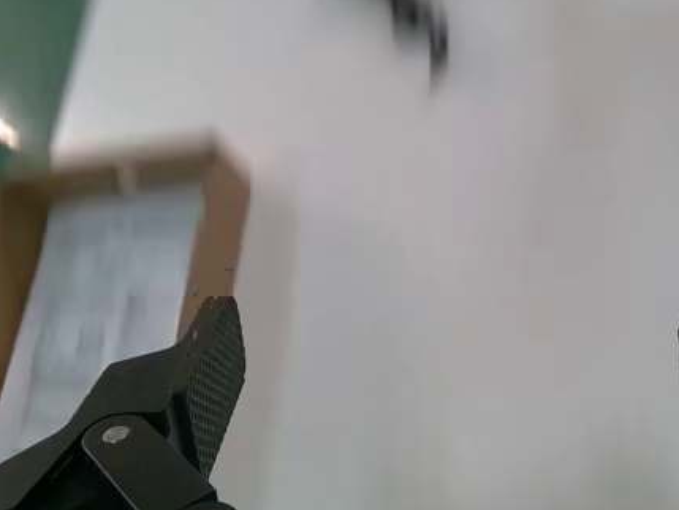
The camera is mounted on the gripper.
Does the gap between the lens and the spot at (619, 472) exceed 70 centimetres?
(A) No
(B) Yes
A

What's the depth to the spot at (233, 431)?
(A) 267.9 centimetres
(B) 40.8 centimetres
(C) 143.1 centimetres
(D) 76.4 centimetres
B

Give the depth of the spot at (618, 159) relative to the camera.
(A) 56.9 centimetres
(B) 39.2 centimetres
B

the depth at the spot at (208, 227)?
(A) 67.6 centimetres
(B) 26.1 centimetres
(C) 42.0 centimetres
C

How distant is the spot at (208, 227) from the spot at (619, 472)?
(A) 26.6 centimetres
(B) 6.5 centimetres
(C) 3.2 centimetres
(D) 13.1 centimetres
A

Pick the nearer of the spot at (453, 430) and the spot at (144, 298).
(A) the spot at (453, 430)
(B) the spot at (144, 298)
A

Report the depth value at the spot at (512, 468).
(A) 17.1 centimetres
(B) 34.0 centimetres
B

